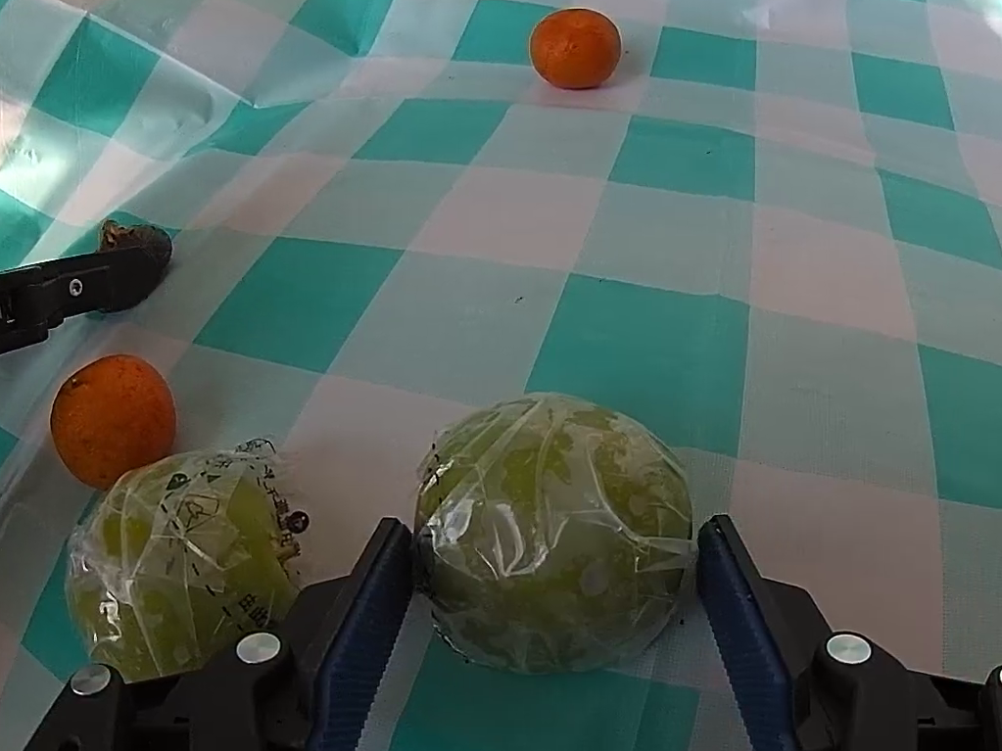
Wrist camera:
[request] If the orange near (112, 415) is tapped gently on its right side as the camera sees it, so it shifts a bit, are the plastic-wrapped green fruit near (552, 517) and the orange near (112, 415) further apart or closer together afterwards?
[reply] further apart
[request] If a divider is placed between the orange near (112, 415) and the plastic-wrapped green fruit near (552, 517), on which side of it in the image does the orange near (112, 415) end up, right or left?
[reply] left
